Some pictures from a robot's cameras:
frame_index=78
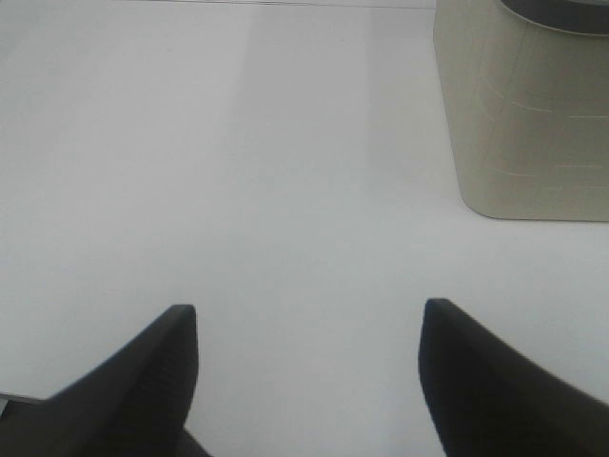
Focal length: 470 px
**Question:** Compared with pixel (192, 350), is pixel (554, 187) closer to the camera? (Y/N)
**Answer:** N.

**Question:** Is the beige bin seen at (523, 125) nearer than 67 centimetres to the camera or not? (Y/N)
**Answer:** Y.

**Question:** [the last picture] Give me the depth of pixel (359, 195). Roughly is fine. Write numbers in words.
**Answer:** Forty-four centimetres.

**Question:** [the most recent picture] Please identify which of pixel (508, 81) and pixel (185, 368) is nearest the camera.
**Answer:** Pixel (185, 368).

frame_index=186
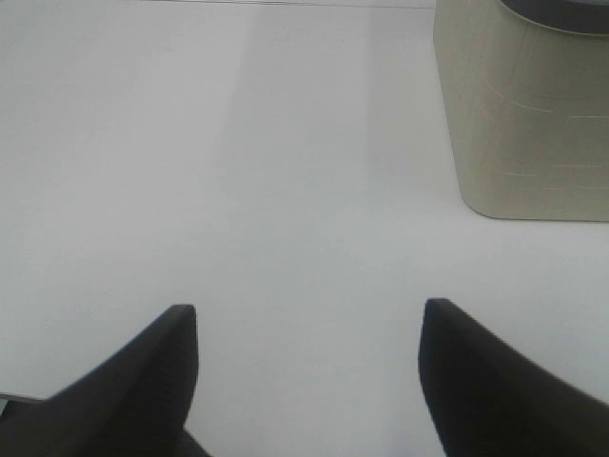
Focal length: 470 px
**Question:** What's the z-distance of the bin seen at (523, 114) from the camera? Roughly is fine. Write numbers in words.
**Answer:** Thirty-three centimetres.

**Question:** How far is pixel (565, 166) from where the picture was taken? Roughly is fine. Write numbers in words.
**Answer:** Thirty-five centimetres.

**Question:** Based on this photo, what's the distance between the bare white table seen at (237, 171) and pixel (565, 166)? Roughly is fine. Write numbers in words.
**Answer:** Twenty-eight centimetres.

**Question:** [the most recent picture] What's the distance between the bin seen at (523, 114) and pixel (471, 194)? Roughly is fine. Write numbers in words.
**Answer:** Ten centimetres.

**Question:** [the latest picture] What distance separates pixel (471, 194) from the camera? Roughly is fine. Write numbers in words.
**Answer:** Forty-two centimetres.

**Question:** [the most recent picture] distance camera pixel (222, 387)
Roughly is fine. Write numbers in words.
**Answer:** Thirty-four centimetres.

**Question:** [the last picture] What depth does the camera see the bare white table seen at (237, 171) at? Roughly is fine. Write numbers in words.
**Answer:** Forty-seven centimetres.

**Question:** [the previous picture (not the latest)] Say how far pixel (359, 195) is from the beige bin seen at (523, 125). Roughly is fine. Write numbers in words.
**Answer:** Sixteen centimetres.

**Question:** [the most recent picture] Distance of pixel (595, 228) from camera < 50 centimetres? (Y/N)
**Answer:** Y.

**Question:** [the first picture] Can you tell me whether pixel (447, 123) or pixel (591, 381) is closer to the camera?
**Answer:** Pixel (591, 381).

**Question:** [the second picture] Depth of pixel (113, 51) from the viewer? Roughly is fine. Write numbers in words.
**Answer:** Fifty-nine centimetres.

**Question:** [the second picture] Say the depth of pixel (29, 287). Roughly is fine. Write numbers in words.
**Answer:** Thirty-nine centimetres.

